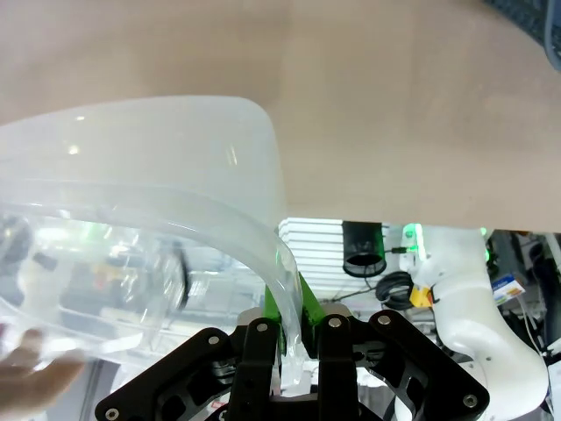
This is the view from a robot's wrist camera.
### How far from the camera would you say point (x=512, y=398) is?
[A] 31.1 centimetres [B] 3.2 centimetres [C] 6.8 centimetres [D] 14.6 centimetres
A

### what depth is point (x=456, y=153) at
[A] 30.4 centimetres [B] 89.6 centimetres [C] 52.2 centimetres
A

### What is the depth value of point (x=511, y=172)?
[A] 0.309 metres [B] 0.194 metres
A

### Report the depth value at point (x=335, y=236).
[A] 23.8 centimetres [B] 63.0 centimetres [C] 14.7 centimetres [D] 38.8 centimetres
B

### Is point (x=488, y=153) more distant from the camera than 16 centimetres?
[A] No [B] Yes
B

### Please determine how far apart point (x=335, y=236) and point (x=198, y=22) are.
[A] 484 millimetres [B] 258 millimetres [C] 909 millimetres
A

